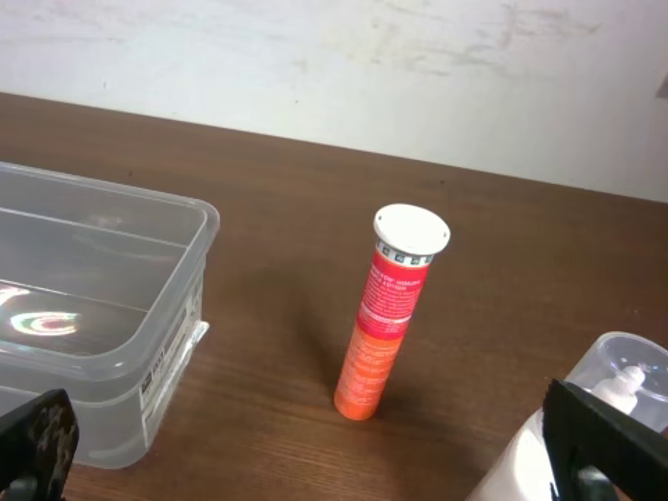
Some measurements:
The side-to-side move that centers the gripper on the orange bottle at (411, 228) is 5.5 cm to the right.
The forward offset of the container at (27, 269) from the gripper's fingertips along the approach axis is 21.3 cm.
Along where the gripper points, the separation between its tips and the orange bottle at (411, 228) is 12.2 cm.
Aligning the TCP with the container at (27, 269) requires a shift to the left.
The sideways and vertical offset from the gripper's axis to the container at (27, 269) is 19.0 cm to the left and 7.6 cm down.
